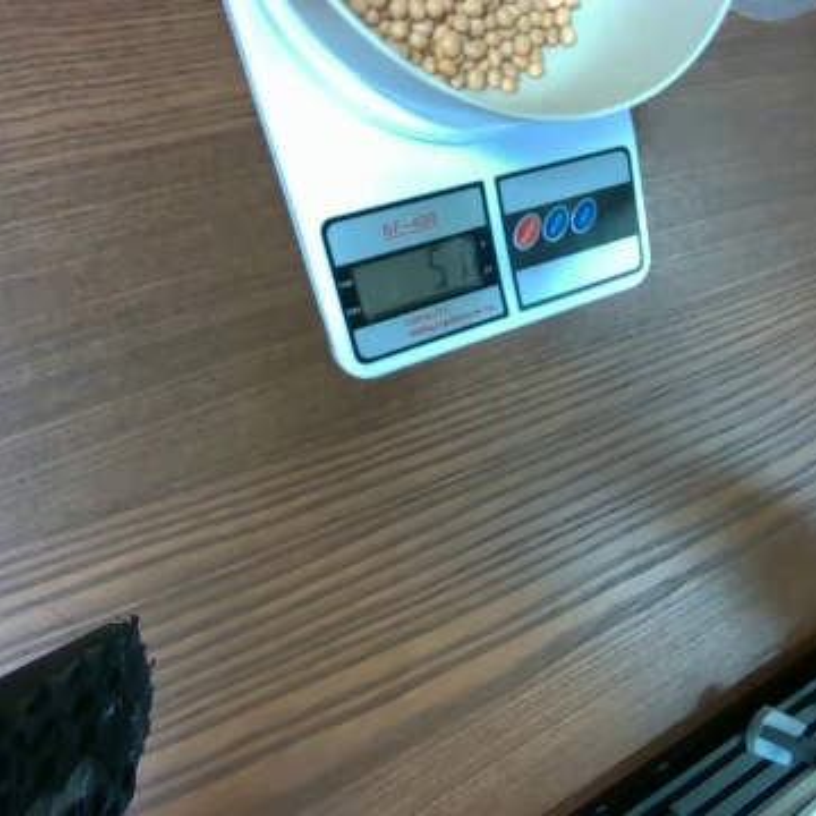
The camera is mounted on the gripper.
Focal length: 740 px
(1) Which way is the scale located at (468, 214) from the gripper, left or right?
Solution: left
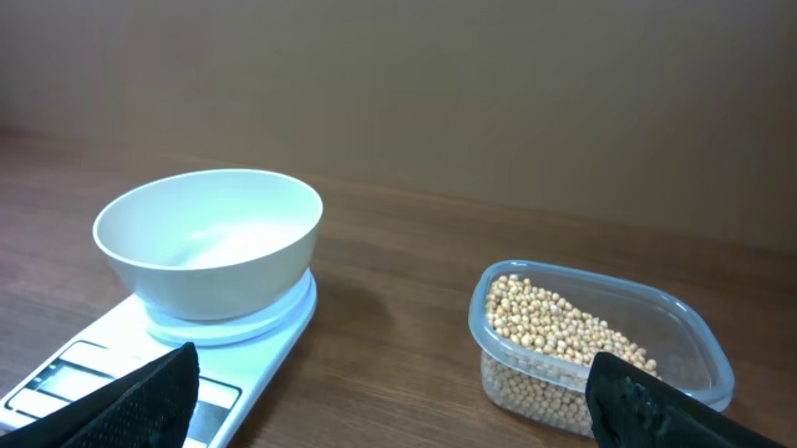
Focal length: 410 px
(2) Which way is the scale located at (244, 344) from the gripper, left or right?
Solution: left
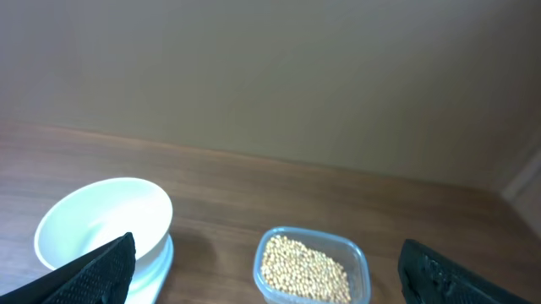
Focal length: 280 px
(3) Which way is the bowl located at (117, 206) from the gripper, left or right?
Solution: left
